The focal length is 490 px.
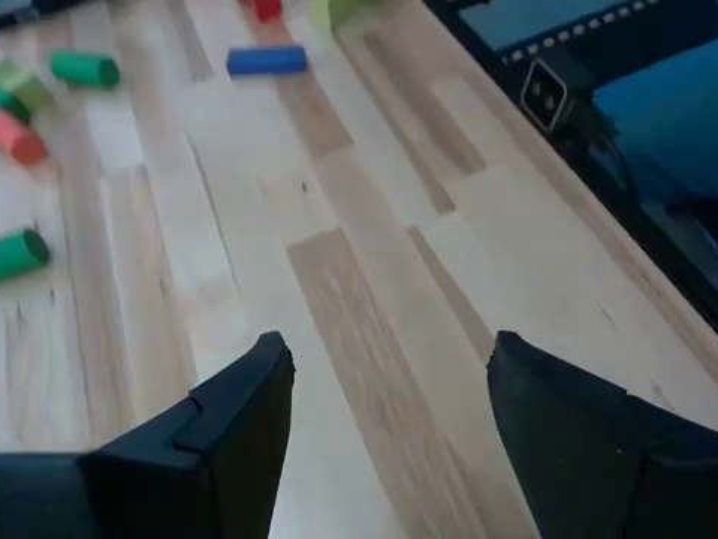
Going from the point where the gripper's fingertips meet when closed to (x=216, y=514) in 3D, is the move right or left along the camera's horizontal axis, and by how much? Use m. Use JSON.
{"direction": "left", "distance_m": 0.025}

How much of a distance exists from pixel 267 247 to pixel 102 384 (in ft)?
0.49

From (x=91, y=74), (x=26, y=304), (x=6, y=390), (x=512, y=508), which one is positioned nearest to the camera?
(x=512, y=508)

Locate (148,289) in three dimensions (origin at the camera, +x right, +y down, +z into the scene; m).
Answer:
(-0.160, 0.015, 0.362)

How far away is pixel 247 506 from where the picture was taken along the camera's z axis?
7.3 centimetres

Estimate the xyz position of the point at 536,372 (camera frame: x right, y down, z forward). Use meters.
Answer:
(0.031, 0.018, 0.085)

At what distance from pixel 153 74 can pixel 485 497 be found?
0.48m

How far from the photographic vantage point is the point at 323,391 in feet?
1.02

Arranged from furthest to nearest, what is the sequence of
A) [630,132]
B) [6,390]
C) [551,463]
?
[630,132] → [6,390] → [551,463]

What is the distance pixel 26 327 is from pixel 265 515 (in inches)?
14.16

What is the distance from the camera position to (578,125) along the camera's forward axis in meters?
0.37

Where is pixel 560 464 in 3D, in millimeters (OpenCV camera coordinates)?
(32, 31, 77)

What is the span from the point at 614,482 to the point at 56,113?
0.56m

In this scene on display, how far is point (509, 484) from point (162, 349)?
0.791 feet

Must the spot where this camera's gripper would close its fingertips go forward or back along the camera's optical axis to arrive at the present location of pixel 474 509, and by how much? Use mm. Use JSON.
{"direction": "forward", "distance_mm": 161}

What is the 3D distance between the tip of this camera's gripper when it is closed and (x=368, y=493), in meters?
0.20

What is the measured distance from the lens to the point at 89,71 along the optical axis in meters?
0.46

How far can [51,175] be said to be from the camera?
43.1 cm

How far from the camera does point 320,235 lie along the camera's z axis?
0.37 metres

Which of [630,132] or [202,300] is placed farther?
[630,132]

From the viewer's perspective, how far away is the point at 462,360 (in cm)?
31.5

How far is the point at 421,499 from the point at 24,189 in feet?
1.38

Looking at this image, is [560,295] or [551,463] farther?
[560,295]

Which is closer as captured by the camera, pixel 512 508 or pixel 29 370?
pixel 512 508

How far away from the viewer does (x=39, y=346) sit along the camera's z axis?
13.57 inches

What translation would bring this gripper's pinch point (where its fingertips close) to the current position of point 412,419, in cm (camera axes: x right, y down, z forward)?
(2.6, 7.3, 18.9)

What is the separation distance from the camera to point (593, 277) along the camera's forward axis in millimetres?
337
